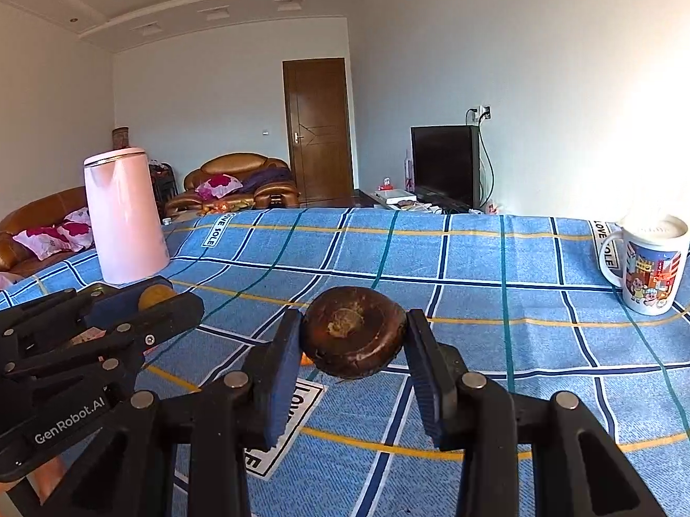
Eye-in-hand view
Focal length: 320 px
<question>Wider than 0.69 inches? I mean the dark brown round fruit seen at column 352, row 328.</question>
<answer>yes</answer>
<question>Could you figure out which of the pink kettle seen at column 131, row 246 and the dark brown round fruit seen at column 352, row 328 is farther away? Reply in plain English.</question>
<answer>Looks like the pink kettle.</answer>
